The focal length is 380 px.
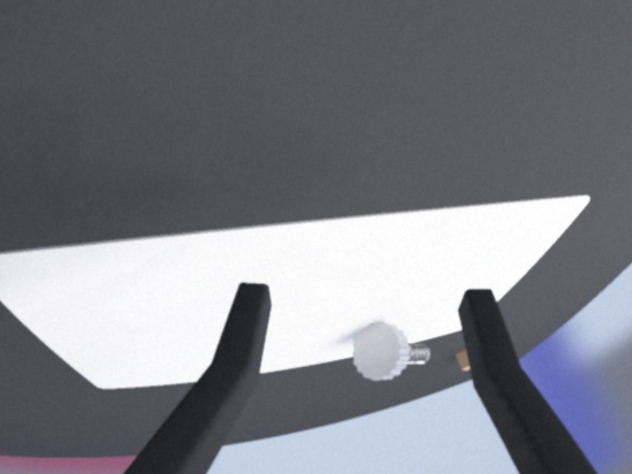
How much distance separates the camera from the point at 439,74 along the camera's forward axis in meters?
0.127

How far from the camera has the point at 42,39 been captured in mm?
80

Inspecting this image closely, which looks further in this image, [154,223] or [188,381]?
[188,381]

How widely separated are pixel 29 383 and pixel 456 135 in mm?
408

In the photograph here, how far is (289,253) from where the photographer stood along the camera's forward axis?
196 millimetres

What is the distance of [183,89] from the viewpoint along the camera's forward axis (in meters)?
0.109

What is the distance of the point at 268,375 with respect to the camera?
1.213 ft

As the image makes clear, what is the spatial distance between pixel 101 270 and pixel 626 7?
0.282m

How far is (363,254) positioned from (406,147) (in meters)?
0.077

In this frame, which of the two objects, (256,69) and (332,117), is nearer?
(256,69)

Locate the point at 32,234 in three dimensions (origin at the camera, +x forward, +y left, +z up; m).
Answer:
(0.138, 0.127, 0.000)

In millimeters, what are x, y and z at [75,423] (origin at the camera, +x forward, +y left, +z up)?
(426, 346, -272)

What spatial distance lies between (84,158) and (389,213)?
0.142 metres

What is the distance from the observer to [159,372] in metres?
0.297

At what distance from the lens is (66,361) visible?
25.0cm

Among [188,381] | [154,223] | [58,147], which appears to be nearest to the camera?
[58,147]

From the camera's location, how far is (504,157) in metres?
0.176
